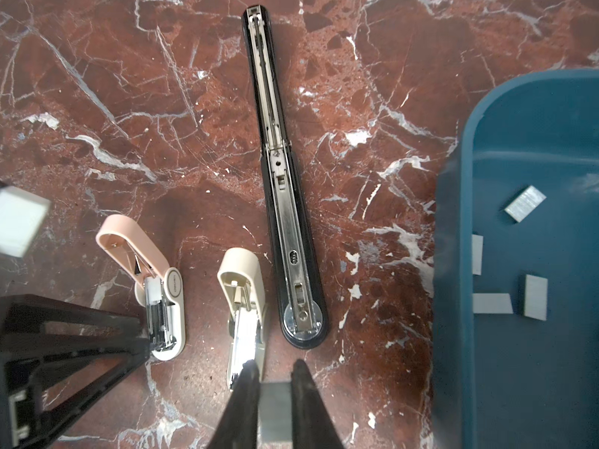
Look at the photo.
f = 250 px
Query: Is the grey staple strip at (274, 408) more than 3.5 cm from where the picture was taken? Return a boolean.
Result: True
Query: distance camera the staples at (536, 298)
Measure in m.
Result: 0.187 m
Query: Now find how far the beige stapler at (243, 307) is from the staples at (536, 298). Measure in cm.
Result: 19.7 cm
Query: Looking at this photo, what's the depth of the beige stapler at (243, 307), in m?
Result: 0.177 m
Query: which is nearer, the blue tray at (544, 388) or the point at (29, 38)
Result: The blue tray at (544, 388)
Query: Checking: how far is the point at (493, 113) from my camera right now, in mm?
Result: 173 mm
